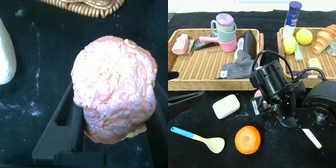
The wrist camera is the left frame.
Kindly provide the distance between the pinkish lumpy pastry at pixel x=114, y=88 and the point at x=141, y=75. Answer: 2.1 centimeters
Please identify which of the point at x=156, y=62 and the pinkish lumpy pastry at pixel x=114, y=88 is nearest the camera. Answer: the pinkish lumpy pastry at pixel x=114, y=88
distance from camera to the point at x=92, y=92? Answer: 9.3 centimeters
Out of the point at x=87, y=85 and the point at x=133, y=145, which is closer in? Answer: the point at x=87, y=85
From the camera's point of view, is the point at x=147, y=45 or the point at x=141, y=75 farther away? Answer: the point at x=147, y=45
